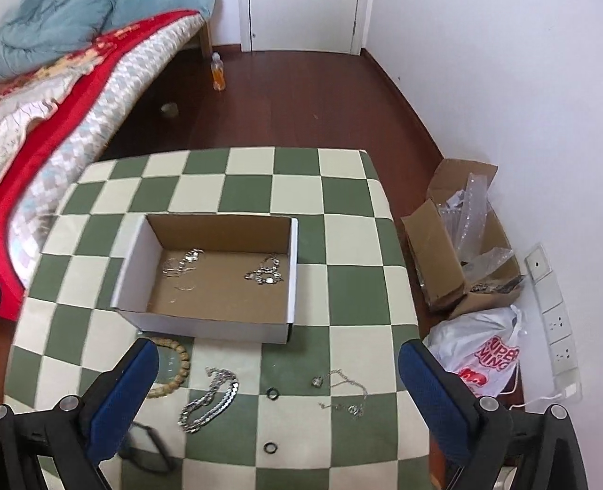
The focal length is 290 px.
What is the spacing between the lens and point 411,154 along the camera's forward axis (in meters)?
1.254

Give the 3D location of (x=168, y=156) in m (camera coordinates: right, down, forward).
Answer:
(-0.235, -0.161, 0.466)

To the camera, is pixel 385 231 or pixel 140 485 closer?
pixel 140 485

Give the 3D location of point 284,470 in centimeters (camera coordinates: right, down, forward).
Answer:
(-1.2, 22.6, 22.7)

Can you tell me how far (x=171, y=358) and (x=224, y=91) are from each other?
5.255ft

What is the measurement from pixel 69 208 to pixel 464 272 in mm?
1006

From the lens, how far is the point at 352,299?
34.2cm

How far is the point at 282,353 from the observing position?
0.299 metres

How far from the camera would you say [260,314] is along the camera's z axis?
12.63 inches

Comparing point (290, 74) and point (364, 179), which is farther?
point (290, 74)

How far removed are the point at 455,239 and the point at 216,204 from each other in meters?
0.747

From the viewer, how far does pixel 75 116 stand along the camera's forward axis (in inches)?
20.33

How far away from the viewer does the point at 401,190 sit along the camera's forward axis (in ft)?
3.616

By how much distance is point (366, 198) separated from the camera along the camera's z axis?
43.5 cm

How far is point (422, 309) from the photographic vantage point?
2.657 ft

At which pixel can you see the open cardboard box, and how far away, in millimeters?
[205,327], 264 millimeters

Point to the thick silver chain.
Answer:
[210, 402]

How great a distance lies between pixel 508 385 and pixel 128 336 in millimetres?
944

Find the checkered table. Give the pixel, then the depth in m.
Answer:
(327,282), 0.352 m

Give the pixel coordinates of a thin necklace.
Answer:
(341, 390)
